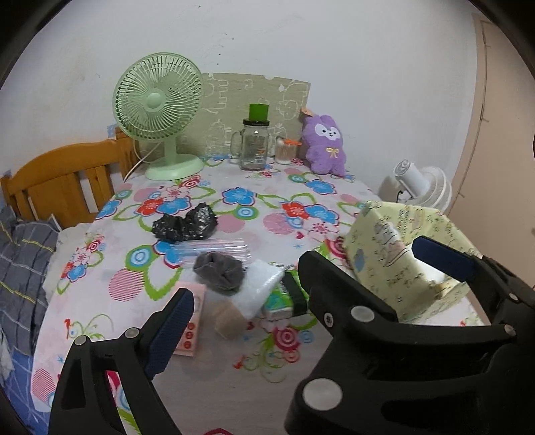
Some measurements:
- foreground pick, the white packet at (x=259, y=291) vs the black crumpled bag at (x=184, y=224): The white packet
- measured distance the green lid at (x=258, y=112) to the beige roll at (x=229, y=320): 48.9 centimeters
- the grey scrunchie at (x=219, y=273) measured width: 5.8 centimeters
